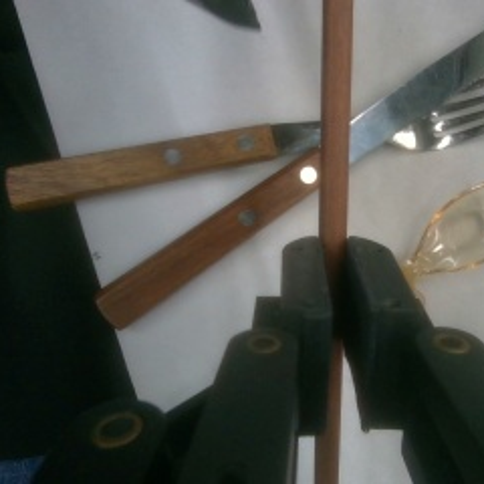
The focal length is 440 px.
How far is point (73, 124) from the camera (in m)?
0.166
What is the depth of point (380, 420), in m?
0.070
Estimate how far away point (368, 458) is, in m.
0.168
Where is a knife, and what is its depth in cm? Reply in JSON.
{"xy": [142, 287], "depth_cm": 15.3}
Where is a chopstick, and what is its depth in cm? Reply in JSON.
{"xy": [337, 25], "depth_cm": 8.9}
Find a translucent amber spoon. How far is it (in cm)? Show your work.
Pixel: (480, 222)
Edges: (448, 204), (479, 262)
Apparent size = √((479 - 448)² + (262 - 204)²) = 66 px
Actual size ≈ 2.7 cm
Distance = focal length × actual size / apparent size = 440 × 2.7 / 66 = 18.0 cm
